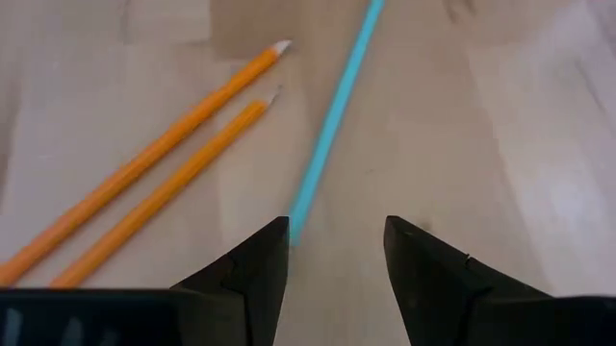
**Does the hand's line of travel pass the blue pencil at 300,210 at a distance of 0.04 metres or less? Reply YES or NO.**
YES

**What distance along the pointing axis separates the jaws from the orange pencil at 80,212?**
2.1 centimetres

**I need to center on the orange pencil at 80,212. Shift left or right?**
left

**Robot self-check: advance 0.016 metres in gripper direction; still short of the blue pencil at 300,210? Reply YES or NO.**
YES

